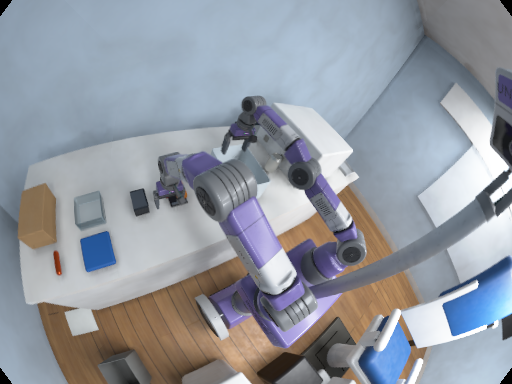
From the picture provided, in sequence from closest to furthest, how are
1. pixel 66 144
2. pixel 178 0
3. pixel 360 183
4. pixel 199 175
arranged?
pixel 199 175, pixel 178 0, pixel 66 144, pixel 360 183

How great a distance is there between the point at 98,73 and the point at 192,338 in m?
1.767

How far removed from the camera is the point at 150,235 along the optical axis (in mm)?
641

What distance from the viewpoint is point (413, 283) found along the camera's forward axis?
2268mm

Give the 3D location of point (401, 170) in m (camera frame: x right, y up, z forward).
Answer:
(2.269, 0.335, 2.288)

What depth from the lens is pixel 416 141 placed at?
77.92 inches

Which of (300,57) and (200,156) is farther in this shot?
(300,57)

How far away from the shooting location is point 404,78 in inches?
70.87

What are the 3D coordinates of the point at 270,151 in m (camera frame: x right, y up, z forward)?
(0.095, 0.265, 1.200)

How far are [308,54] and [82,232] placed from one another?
171.5 centimetres

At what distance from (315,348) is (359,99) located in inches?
116.04

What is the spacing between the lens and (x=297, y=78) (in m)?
1.281

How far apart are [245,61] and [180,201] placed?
930 millimetres

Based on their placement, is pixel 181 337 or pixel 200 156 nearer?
pixel 200 156

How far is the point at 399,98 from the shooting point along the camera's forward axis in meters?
1.988

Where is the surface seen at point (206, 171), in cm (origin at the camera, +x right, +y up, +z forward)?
(-8.7, 3.6, 31.9)

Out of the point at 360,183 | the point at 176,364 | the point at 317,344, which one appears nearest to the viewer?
the point at 176,364

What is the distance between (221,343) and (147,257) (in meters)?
1.080

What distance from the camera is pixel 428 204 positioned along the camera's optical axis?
1956mm

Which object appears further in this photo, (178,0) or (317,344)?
(317,344)

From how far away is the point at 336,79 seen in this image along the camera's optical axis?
149.4cm

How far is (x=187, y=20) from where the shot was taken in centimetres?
57.2

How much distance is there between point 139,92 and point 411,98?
10.568 ft
